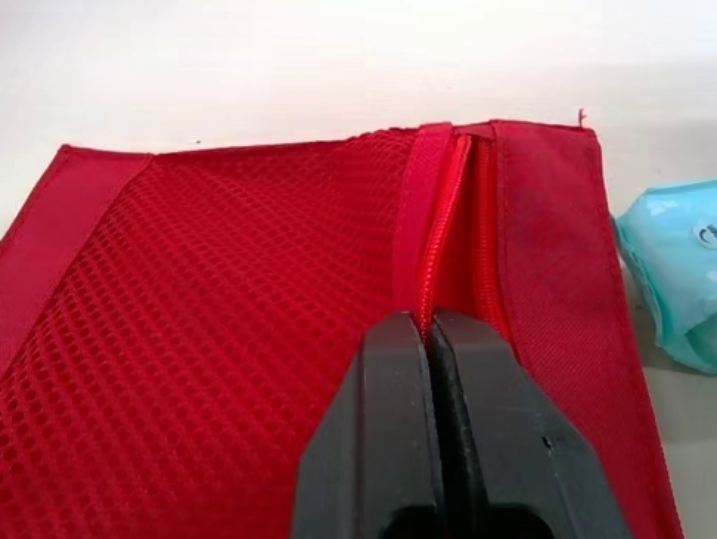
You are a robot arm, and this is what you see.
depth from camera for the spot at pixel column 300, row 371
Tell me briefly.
The depth is 12.1 cm.
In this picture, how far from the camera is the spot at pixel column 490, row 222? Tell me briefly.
Its depth is about 12.8 cm.
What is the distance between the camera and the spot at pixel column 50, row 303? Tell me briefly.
It's 15.5 cm away.
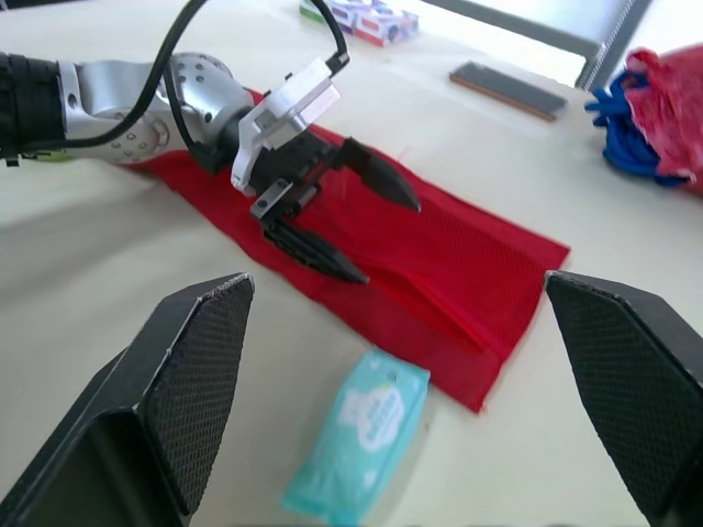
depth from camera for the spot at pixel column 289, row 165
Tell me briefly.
The depth is 28.5 cm.
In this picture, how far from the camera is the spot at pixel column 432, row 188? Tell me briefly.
Its depth is about 40.1 cm.
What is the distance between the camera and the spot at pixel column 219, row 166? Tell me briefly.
It's 30.3 cm away.
